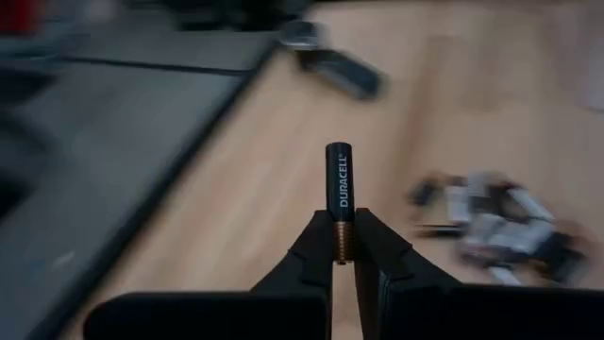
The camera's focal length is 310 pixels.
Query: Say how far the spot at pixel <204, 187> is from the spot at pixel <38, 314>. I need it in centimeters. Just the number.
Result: 150.1
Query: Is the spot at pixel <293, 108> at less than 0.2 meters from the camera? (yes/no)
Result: No.
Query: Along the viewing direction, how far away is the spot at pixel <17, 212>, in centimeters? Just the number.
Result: 175.3
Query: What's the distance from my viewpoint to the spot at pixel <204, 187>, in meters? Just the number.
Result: 0.381
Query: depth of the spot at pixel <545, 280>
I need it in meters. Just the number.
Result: 0.231
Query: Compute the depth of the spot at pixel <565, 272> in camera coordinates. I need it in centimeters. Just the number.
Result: 22.3
